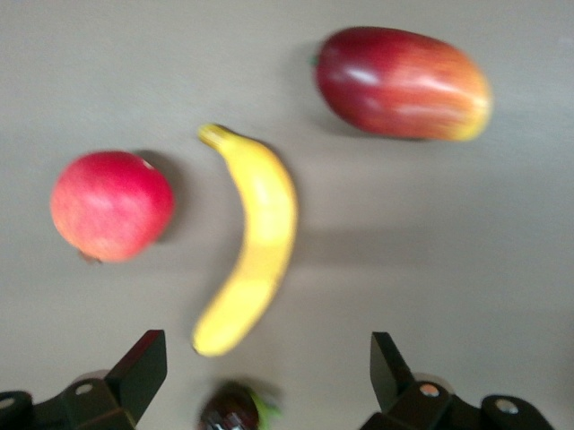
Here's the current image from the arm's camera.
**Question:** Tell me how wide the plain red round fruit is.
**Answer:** Roughly 2.9 inches.

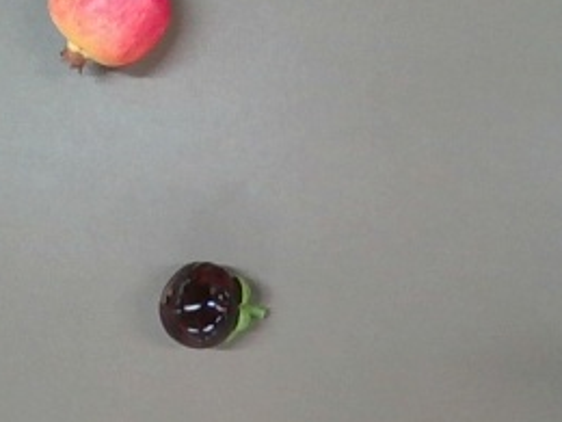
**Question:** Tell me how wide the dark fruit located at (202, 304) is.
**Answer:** Roughly 2.8 inches.

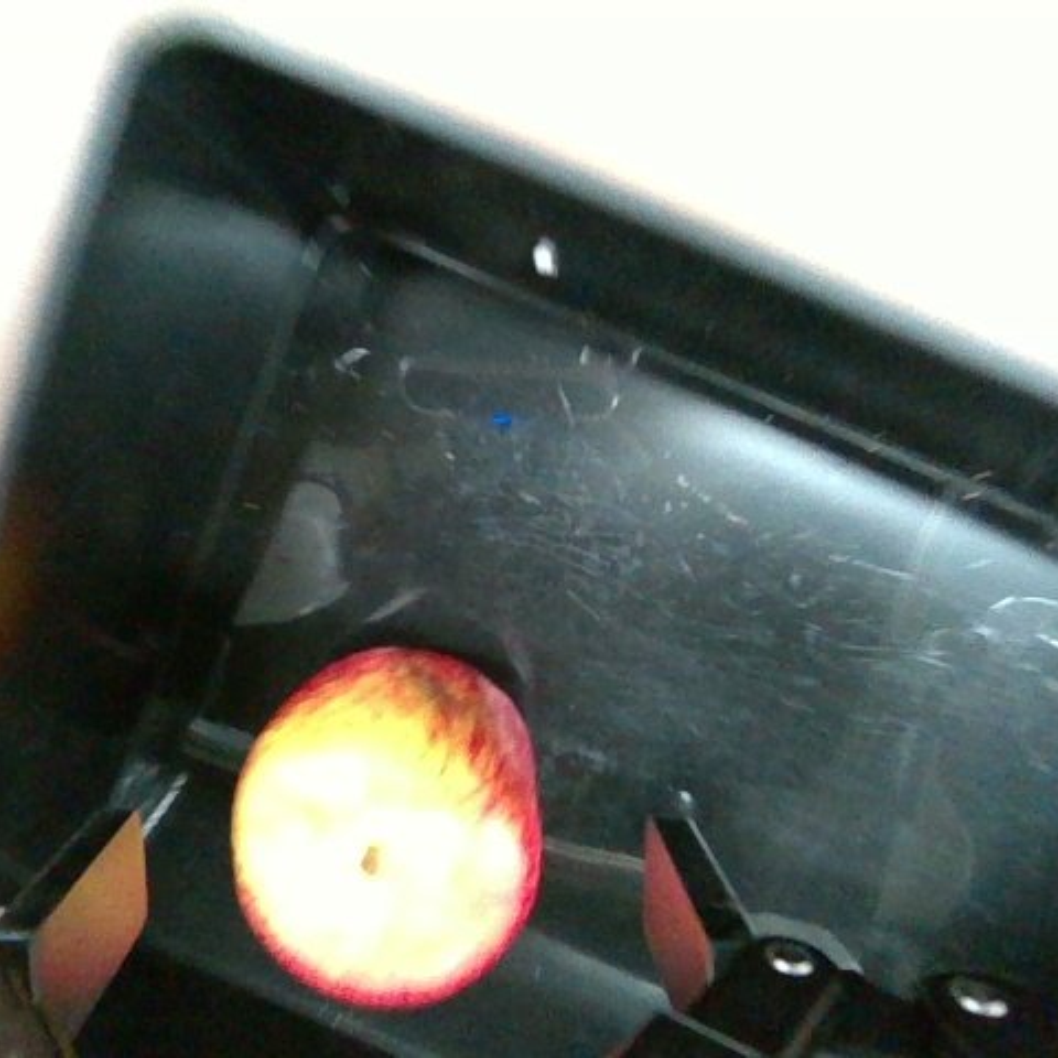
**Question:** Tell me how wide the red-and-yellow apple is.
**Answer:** Roughly 2.7 inches.

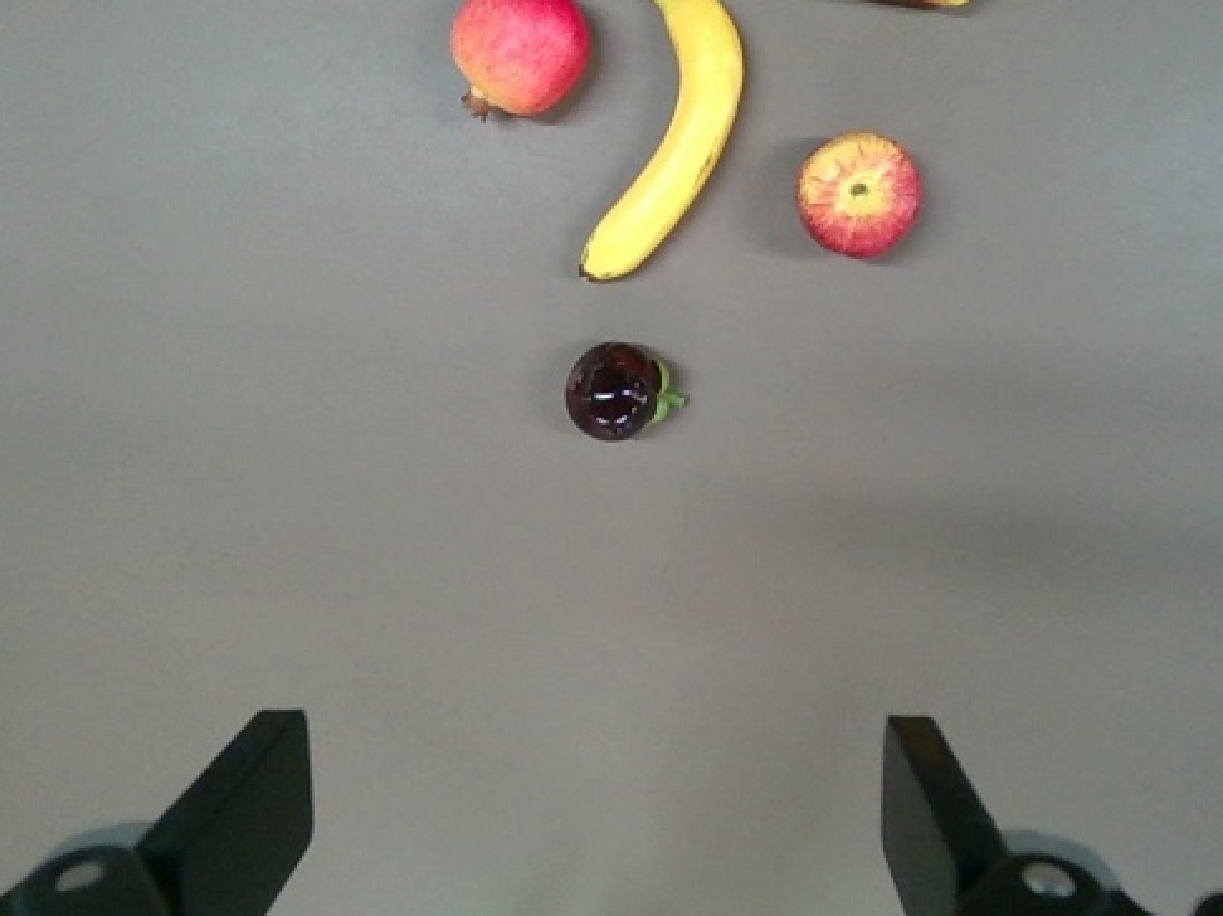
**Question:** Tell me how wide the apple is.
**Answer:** Roughly 2.7 inches.

